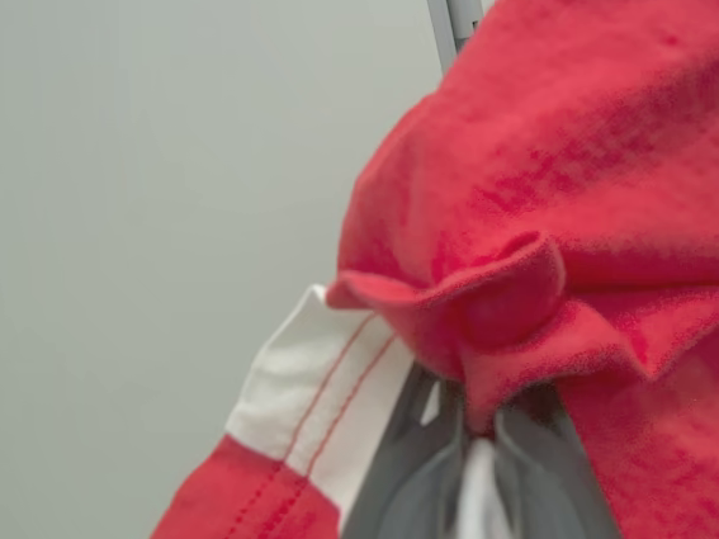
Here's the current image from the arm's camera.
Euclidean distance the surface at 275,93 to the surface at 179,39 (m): 0.10
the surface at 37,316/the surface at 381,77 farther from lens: surface at 381,77
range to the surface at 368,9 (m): 0.67
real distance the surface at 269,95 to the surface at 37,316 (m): 0.28
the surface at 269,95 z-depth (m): 0.64
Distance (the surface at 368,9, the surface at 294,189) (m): 0.20
